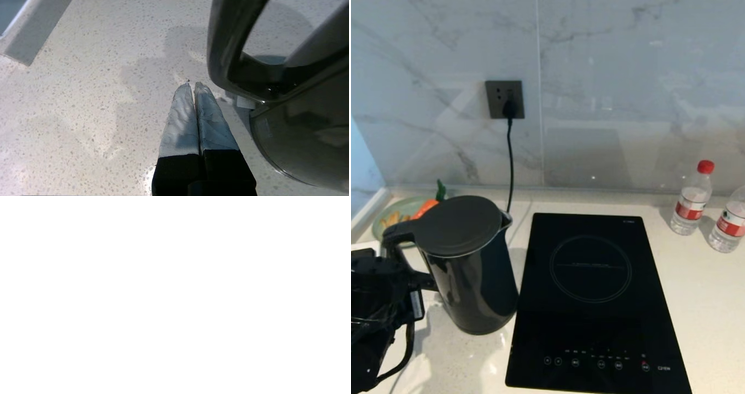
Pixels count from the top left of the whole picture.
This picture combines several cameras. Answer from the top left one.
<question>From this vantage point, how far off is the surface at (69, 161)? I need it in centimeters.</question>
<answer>24.5 centimeters</answer>
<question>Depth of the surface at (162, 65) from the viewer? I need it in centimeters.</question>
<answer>26.8 centimeters</answer>
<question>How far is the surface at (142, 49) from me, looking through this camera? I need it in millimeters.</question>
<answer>279 millimeters</answer>
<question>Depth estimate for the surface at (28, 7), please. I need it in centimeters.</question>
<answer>26.7 centimeters</answer>
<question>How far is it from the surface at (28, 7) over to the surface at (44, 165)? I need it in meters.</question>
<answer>0.221 meters</answer>
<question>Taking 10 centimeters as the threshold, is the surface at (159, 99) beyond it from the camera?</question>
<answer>Yes</answer>
